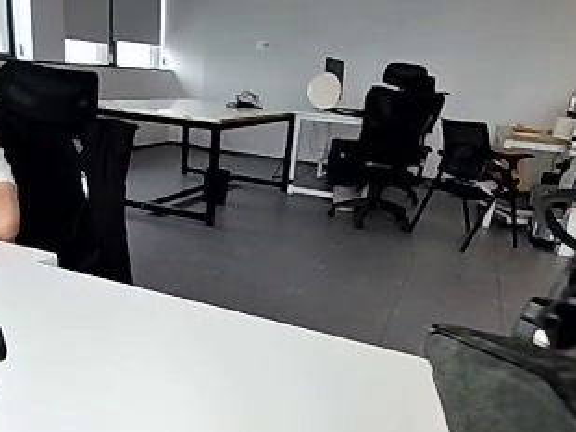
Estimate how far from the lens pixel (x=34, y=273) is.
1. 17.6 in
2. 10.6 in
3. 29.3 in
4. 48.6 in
3.
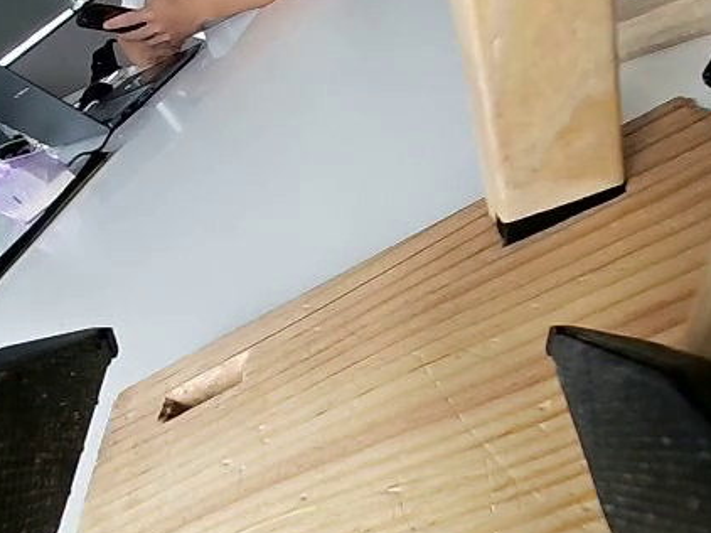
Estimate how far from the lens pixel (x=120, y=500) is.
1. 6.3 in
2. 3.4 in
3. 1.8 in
1.
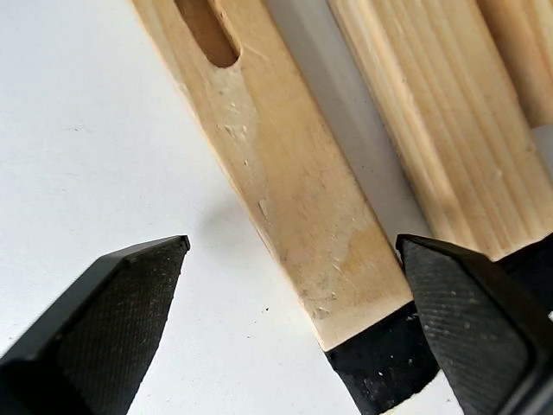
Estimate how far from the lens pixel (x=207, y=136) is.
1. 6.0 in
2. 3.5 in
2.
